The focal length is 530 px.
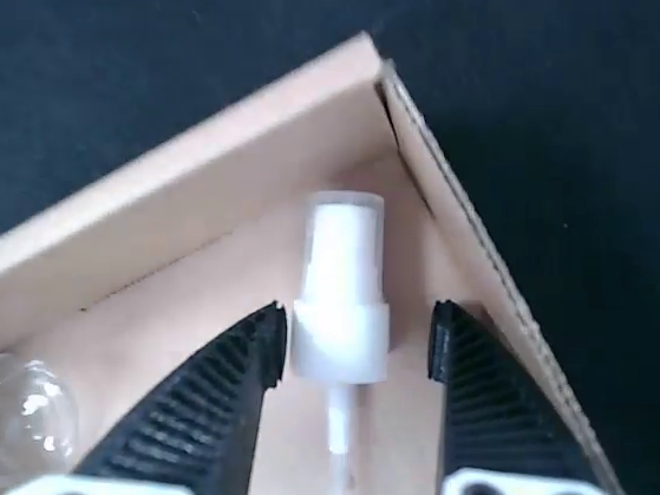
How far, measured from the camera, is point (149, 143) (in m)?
0.142

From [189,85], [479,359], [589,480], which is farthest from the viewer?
[189,85]

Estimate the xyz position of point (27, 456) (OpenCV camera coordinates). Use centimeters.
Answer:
(-8.1, 5.6, 14.5)

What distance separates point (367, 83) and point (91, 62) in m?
0.098

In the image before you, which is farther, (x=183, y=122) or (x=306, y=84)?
(x=183, y=122)

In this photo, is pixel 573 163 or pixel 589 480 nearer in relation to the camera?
pixel 589 480

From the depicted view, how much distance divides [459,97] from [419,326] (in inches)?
2.17

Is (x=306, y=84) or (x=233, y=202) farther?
(x=233, y=202)

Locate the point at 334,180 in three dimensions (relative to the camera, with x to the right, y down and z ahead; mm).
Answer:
(1, -16, 130)

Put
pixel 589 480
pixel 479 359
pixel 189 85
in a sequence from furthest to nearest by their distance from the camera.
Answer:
pixel 189 85 → pixel 479 359 → pixel 589 480

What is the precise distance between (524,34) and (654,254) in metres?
0.057

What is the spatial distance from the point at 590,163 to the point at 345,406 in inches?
3.12

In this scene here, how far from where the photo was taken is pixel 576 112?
0.122m

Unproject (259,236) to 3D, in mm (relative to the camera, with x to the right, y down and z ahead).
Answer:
(-18, -3, 135)

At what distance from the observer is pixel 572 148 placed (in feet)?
0.400

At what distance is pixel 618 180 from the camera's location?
120 mm

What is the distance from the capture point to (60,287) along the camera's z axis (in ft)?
0.393

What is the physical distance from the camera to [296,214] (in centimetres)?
13.3

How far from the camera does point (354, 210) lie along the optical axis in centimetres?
12.0

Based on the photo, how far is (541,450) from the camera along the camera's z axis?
0.283 ft

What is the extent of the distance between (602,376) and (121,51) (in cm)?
14.5

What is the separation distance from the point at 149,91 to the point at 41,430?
0.315 feet

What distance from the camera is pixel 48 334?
0.485ft
